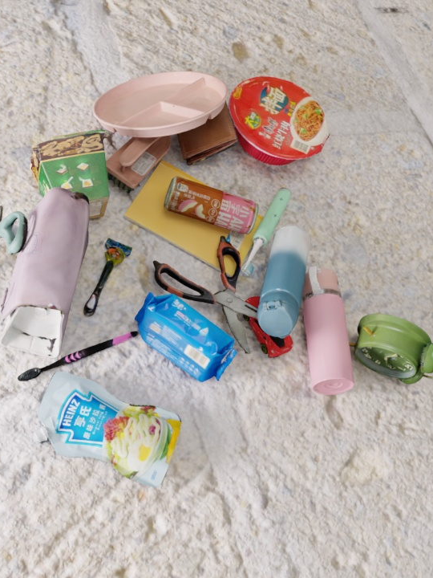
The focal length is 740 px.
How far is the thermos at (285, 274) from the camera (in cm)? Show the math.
Edge pixels: (296, 226), (272, 336)
Physical size parallel to the image plane: about 17.6 cm
Apparent size = sqrt((296 - 272)^2 + (336 - 226)^2) = 113 px
Distance from the camera = focal length * physical size / apparent size = 740 * 17.6 / 113 = 115.3 cm
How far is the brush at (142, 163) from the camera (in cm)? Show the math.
Edge pixels: (170, 136), (123, 186)
Physical size parallel to the image plane: about 11.3 cm
Apparent size = sqrt((170 - 123)^2 + (186 - 136)^2) = 69 px
Distance from the camera = focal length * physical size / apparent size = 740 * 11.3 / 69 = 121.2 cm
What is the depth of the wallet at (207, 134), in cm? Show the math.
Edge pixels: (182, 155), (232, 121)
Physical size parallel to the image plane: about 10.6 cm
Apparent size = sqrt((232 - 182)^2 + (155 - 121)^2) = 60 px
Distance from the camera = focal length * physical size / apparent size = 740 * 10.6 / 60 = 130.7 cm
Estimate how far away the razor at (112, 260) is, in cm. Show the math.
Edge pixels: (115, 240), (89, 316)
Physical size parallel to the image plane: about 12.1 cm
Apparent size = sqrt((115 - 89)^2 + (316 - 240)^2) = 80 px
Distance from the camera = focal length * physical size / apparent size = 740 * 12.1 / 80 = 111.9 cm
